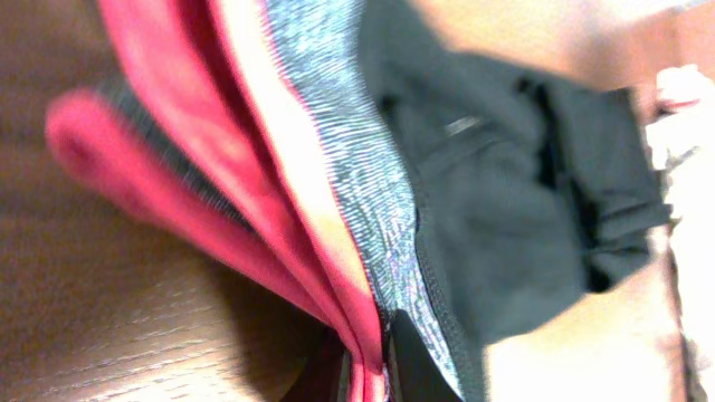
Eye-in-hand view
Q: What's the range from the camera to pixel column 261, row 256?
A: approx. 11.7 cm
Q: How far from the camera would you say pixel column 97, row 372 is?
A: approx. 10.2 cm
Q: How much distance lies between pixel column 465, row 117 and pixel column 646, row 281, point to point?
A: approx. 39.1 cm
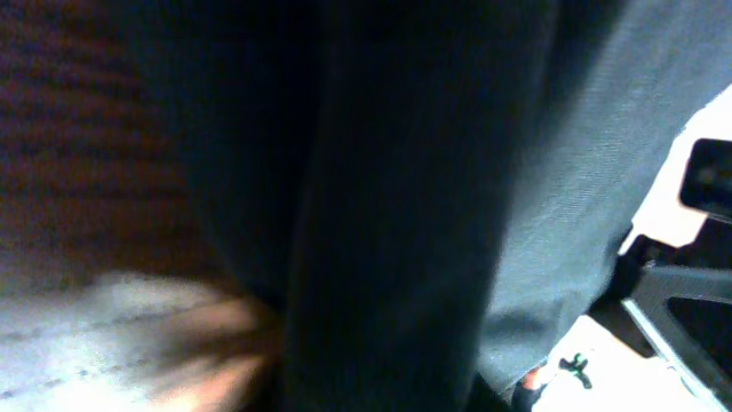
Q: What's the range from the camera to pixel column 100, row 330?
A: approx. 6.0 cm
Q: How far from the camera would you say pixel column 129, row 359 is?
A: approx. 6.7 cm
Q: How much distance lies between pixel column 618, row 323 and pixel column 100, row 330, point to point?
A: approx. 24.8 cm
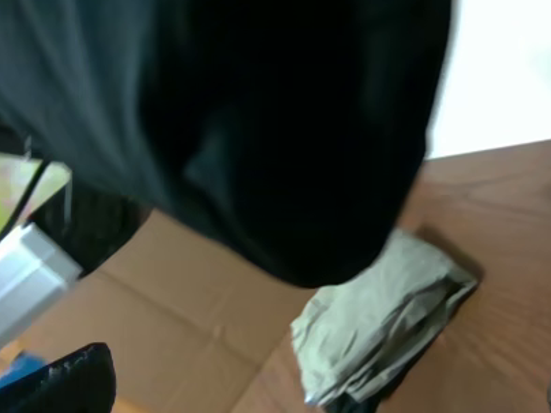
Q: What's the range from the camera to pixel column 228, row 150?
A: approx. 10.1 cm
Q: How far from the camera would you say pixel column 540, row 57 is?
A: approx. 52.0 cm
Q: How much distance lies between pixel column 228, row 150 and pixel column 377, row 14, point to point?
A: approx. 4.4 cm
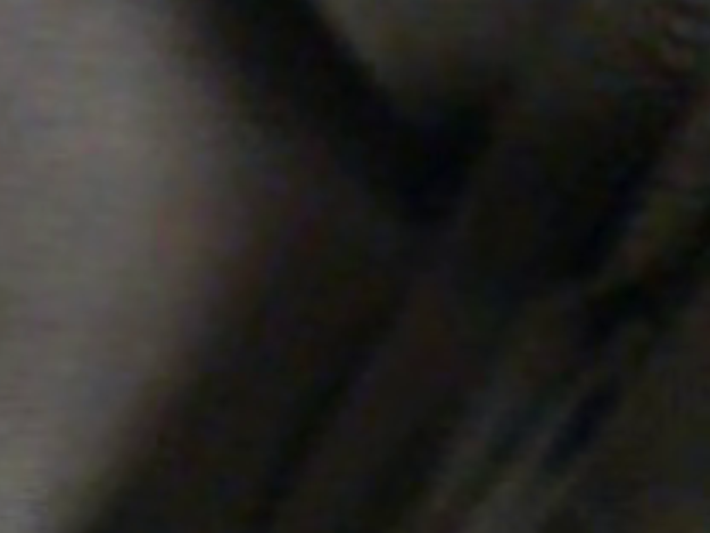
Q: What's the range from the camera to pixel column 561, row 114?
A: approx. 9.0 cm
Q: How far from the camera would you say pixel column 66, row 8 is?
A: approx. 8.9 cm
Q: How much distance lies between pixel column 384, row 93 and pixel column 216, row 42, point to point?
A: approx. 1.4 cm
